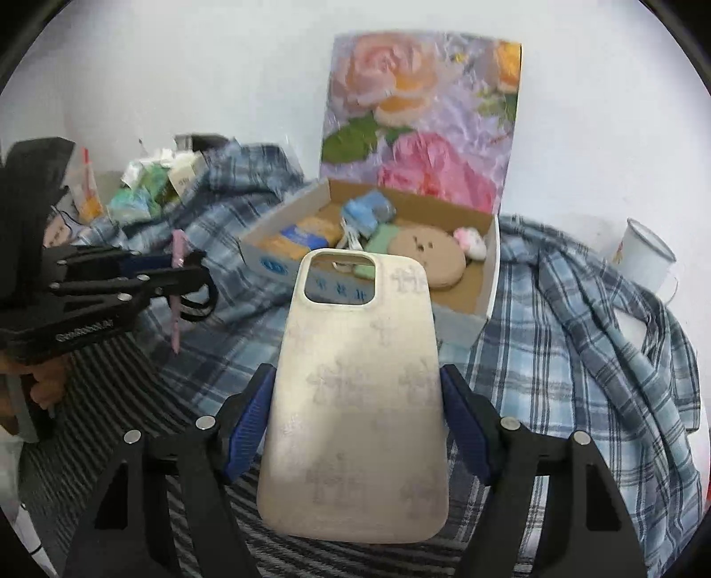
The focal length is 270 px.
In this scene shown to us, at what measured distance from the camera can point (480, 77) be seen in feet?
0.831

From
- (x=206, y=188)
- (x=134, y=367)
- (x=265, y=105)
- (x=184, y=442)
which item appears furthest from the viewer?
(x=265, y=105)

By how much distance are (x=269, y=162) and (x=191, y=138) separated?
278mm

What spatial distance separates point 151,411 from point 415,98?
0.465m

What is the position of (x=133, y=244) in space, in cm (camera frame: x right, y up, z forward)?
(-32.6, 7.7, 30.1)

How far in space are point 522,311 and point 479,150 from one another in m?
0.227

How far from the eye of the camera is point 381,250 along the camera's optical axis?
0.289m

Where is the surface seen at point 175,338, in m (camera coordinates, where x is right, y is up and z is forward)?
(-0.134, -0.031, 0.170)

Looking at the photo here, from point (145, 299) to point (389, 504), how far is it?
0.158m

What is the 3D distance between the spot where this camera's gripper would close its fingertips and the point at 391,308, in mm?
36

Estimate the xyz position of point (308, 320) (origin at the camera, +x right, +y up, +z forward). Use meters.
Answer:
(-0.022, -0.011, 0.129)

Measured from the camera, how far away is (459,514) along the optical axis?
11.5 cm

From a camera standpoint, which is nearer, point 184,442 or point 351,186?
point 184,442

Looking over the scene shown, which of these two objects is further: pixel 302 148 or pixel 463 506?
pixel 302 148

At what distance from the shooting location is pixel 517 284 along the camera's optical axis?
0.265 metres

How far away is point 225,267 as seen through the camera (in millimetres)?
297

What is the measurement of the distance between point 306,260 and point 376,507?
0.417 feet

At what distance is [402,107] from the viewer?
326mm

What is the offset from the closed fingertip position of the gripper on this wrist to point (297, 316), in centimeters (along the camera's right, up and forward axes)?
(-2.9, 2.7, 0.2)

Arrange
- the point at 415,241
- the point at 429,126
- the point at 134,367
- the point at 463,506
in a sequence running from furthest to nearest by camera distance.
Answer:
the point at 429,126 → the point at 415,241 → the point at 134,367 → the point at 463,506

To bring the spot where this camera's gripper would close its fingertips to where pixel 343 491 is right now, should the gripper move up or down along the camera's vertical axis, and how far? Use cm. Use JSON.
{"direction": "down", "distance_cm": 2.9}

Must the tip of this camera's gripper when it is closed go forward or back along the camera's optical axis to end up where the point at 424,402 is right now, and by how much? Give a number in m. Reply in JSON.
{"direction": "back", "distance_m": 0.030}

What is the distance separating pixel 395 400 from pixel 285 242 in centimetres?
22.7

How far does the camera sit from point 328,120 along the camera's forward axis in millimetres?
386

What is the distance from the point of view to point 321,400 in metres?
0.100

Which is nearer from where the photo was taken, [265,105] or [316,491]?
[316,491]

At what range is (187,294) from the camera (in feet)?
0.529
